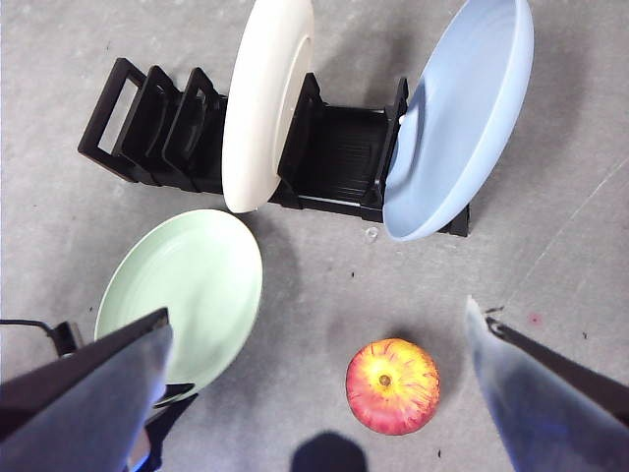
Prompt: If this image were rotated 180 degrees, which side of the gripper would the apple be on, left or right?
Response: left

Prompt: Which side of centre, right or left, is the only one the green plate at (195, 265) is present in?
Response: left

